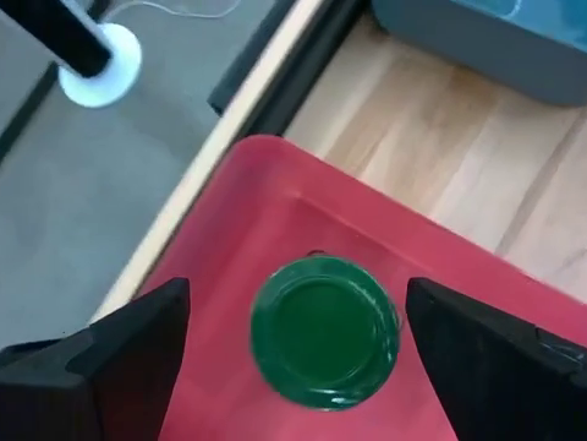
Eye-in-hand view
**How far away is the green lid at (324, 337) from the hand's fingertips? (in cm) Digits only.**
1.7

